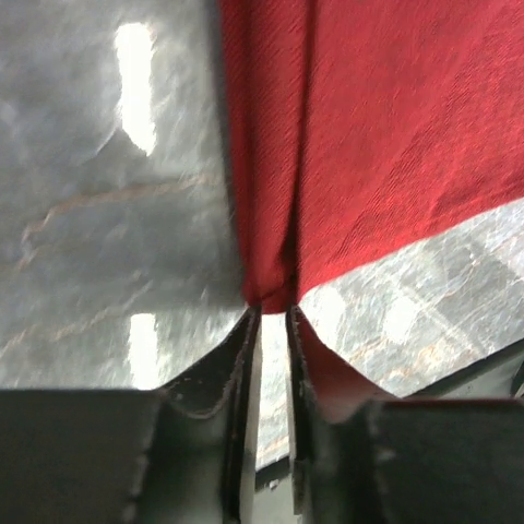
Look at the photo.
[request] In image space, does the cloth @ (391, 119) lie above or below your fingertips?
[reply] above
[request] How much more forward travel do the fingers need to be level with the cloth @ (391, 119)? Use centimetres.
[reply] 4.4
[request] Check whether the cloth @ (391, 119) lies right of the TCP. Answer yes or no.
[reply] yes
